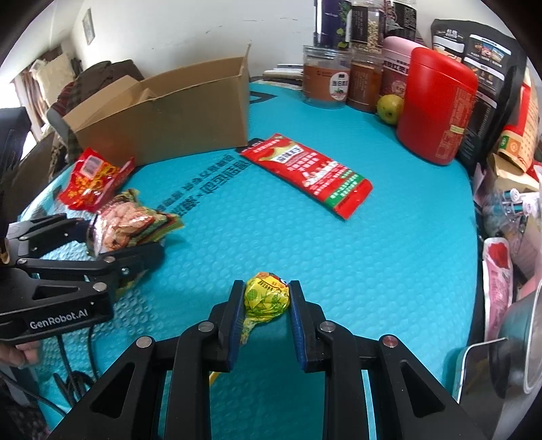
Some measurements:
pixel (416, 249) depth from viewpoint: 14 cm.
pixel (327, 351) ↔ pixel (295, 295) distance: 4 cm.
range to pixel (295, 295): 10 cm.
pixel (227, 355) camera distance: 7 cm.
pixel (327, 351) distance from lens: 7 cm.
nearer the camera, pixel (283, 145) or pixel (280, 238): Pixel (280, 238).
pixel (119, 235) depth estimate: 11 cm.
